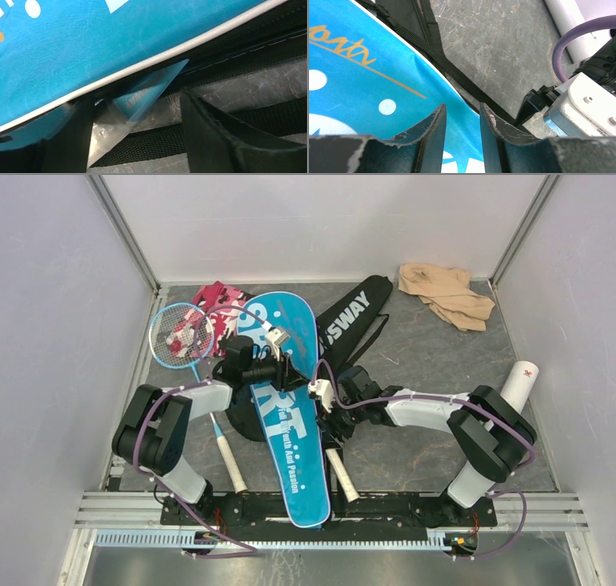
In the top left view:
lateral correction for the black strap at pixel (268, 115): Right.
